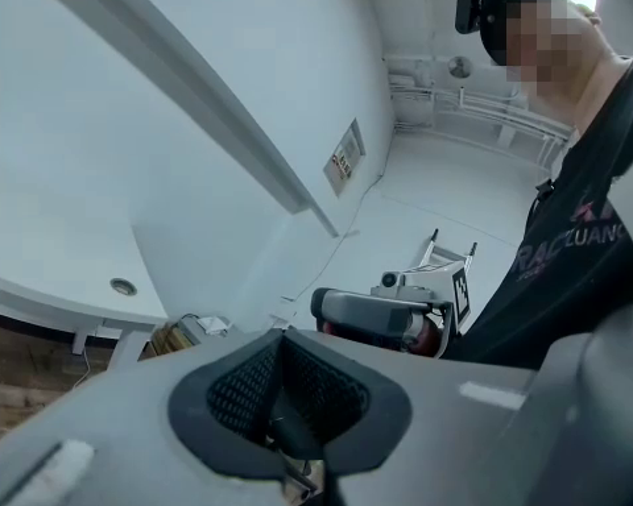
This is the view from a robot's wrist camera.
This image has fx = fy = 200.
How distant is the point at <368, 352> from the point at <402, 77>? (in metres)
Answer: 2.38m.
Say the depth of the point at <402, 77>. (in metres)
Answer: 1.49m.
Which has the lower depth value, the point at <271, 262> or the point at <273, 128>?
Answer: The point at <273, 128>.
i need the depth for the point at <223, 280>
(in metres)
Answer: 1.20m.
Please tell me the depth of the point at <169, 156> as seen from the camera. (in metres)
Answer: 0.64m.
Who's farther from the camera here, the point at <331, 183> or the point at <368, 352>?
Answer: The point at <331, 183>.
